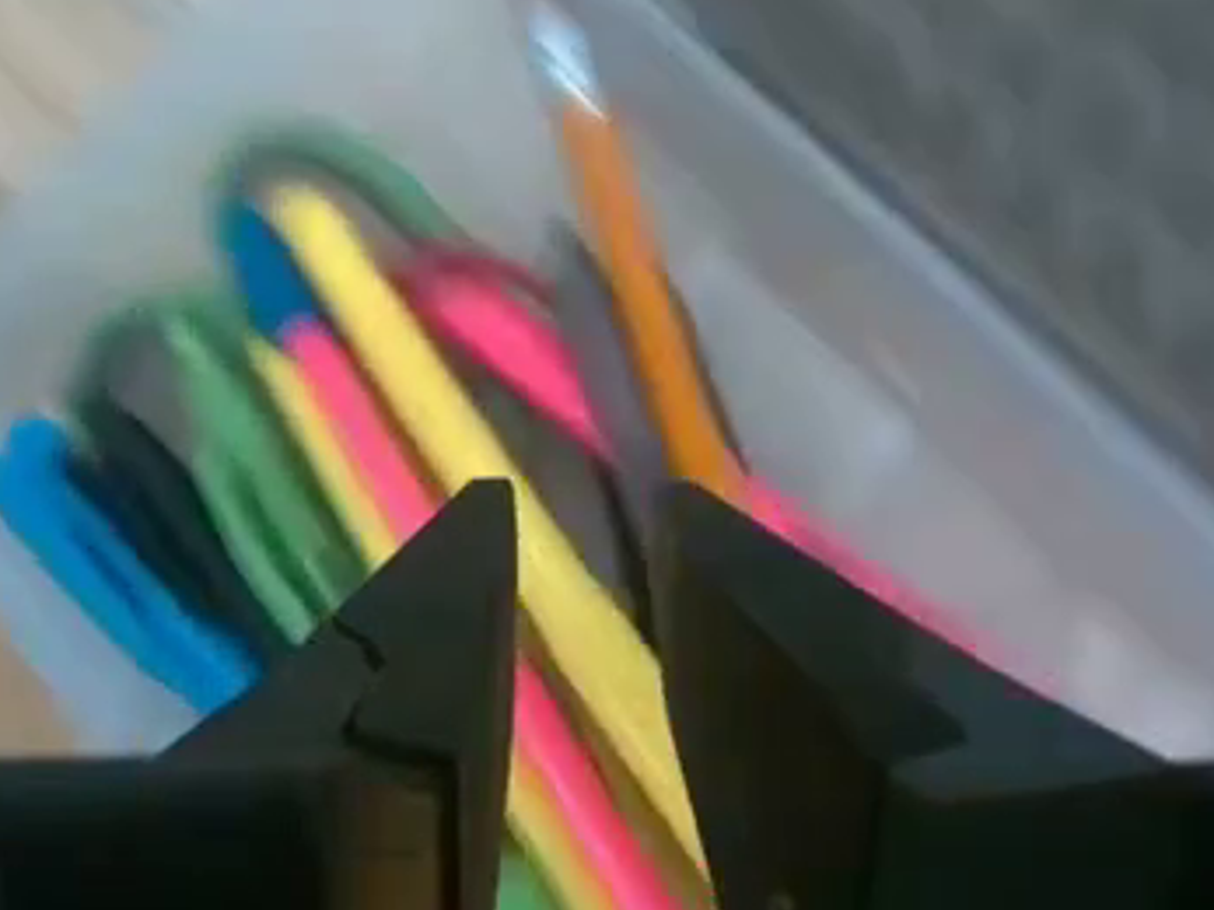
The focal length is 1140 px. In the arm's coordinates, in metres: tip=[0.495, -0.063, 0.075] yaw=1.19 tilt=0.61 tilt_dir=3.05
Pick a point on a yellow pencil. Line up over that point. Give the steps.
Yellow pencil: at (593, 642)
Where the gripper would land: (631, 545)
Gap right in the image ≈ -0.004 m
Gap up in the image ≈ -0.014 m
Image right, in the arm's axes = (cos(yaw), sin(yaw)) = (cos(1.19), sin(1.19)) = (0.372, 0.928)
Image up, in the arm's axes = (-sin(yaw), cos(yaw)) = (-0.928, 0.372)
Move = gap right · image right + gap up · image up = -0.004 · (0.372, 0.928) + (-0.014) · (-0.928, 0.372) = (0.012, -0.009) m
Goal = tip + move = (0.495, -0.063) + (0.012, -0.009) = (0.507, -0.072) m
Length of the move = √(0.012² + (-0.009)²) = 0.015 m
Lined up to begin with (within 0.02 m)? 0.015 < 0.02, so yes
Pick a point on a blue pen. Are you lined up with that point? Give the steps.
Blue pen: at (187, 656)
Where the gripper would land: (631, 545)
Gap right in the image ≈ -0.068 m
Gap up in the image ≈ -0.018 m
Image right, in the arm's axes = (cos(yaw), sin(yaw)) = (cos(1.19), sin(1.19)) = (0.372, 0.928)
Image up, in the arm's axes = (-sin(yaw), cos(yaw)) = (-0.928, 0.372)
Move = gap right · image right + gap up · image up = -0.068 · (0.372, 0.928) + (-0.018) · (-0.928, 0.372) = (-0.009, -0.070) m
Goal = tip + move = (0.495, -0.063) + (-0.009, -0.070) = (0.486, -0.133) m
Length of the move = √((-0.009)² + (-0.070)²) = 0.071 m
Lined up (within 0.02 m)? 0.071 ≥ 0.02, so no
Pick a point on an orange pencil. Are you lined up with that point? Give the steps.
Orange pencil: at (624, 239)
Where the gripper would land: (631, 545)
Gap right in the image ≈ 0.000 m
Gap up in the image ≈ 0.048 m
Image right, in the arm's axes = (cos(yaw), sin(yaw)) = (cos(1.19), sin(1.19)) = (0.372, 0.928)
Image up, in the arm's axes = (-sin(yaw), cos(yaw)) = (-0.928, 0.372)
Move = gap right · image right + gap up · image up = 0.000 · (0.372, 0.928) + 0.048 · (-0.928, 0.372) = (-0.045, 0.018) m
Goal = tip + move = (0.495, -0.063) + (-0.045, 0.018) = (0.450, -0.045) m
Length of the move = √((-0.045)² + 0.018²) = 0.048 m
Lined up (within 0.02 m)? 0.048 ≥ 0.02, so no
